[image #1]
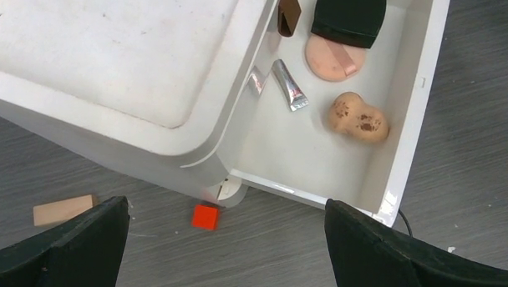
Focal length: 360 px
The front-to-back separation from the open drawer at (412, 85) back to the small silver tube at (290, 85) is 2.2in.
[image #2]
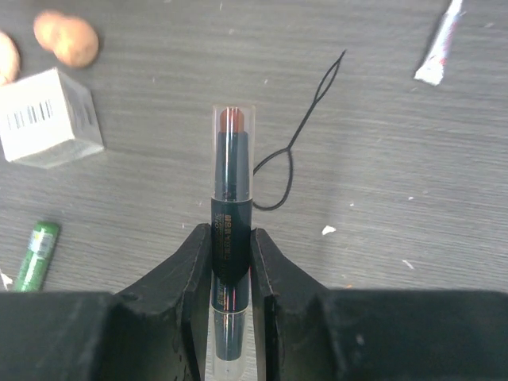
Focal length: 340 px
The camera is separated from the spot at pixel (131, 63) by 11.6in.
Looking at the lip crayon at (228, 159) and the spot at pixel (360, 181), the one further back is the spot at pixel (360, 181).
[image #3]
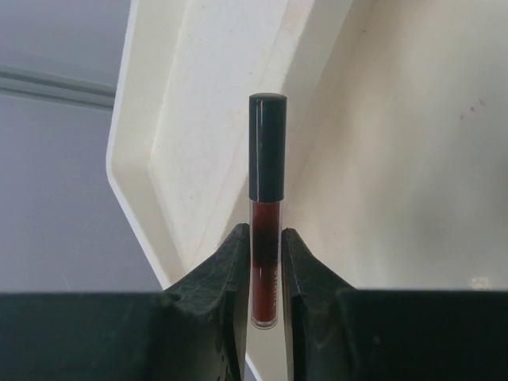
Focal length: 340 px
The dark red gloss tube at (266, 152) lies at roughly 4.6in from the camera.
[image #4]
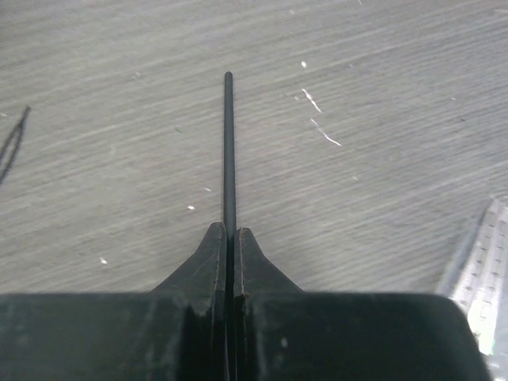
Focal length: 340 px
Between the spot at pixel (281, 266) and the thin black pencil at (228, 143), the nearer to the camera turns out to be the spot at pixel (281, 266).
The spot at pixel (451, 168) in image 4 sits 6.7in from the camera.
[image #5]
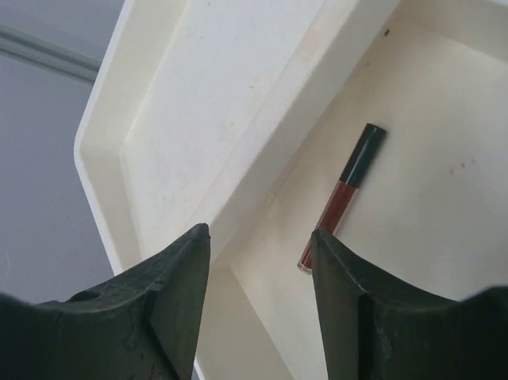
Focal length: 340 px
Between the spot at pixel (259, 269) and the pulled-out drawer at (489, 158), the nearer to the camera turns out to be the pulled-out drawer at (489, 158).
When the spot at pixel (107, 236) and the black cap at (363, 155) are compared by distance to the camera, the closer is the black cap at (363, 155).
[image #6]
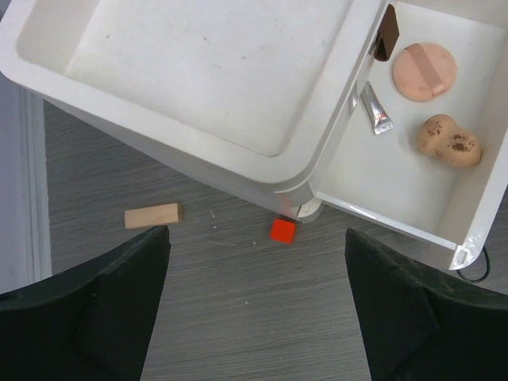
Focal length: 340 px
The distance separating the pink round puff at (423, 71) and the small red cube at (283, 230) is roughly 8.7in.
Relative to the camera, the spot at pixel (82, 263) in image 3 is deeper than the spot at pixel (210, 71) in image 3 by 10.1in.
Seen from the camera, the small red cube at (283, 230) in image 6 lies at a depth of 15.8in.
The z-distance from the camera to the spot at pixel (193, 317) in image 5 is 4.5in.
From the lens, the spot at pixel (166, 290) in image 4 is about 3.1in away.
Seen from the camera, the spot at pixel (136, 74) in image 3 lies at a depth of 12.0in.
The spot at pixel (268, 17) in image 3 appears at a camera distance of 7.1in.
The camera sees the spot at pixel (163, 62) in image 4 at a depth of 7.6in.
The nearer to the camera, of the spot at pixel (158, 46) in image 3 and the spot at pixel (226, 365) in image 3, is the spot at pixel (226, 365) in image 3.
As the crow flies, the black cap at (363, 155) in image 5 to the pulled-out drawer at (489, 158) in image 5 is 2.6in.
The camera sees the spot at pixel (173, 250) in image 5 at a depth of 4.4in.
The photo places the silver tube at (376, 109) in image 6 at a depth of 13.2in.
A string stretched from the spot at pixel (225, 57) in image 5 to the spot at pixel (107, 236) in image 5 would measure 6.4in.
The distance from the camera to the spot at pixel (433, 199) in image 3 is 7.2in.
